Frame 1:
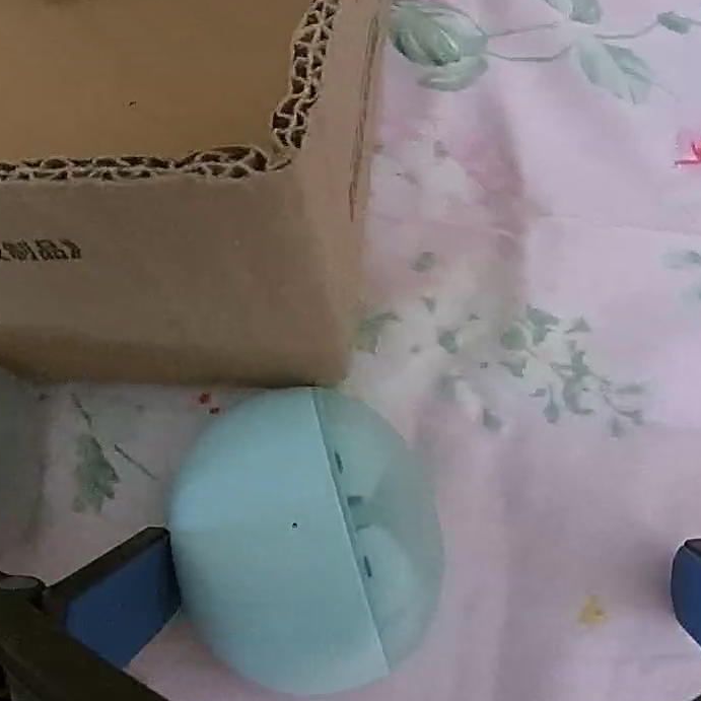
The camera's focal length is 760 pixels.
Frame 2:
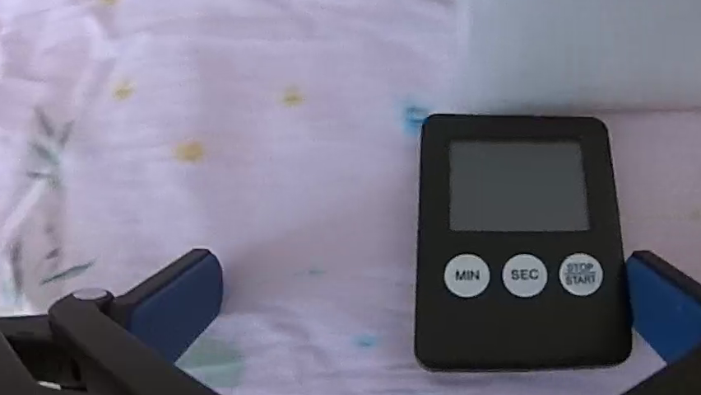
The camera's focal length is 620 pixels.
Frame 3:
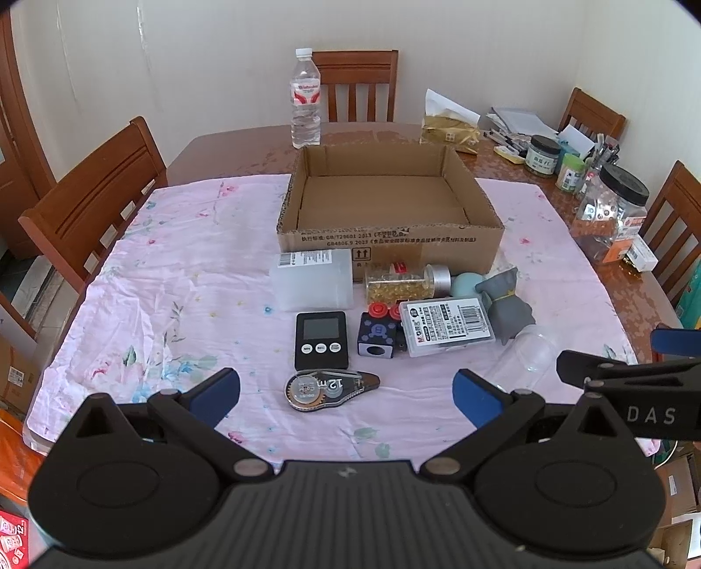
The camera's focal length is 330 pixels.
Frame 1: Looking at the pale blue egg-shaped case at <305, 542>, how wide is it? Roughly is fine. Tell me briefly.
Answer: The breadth of the pale blue egg-shaped case at <305, 542> is about 46mm.
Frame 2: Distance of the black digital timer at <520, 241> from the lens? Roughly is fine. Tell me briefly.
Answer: The distance from the camera to the black digital timer at <520, 241> is 145mm.
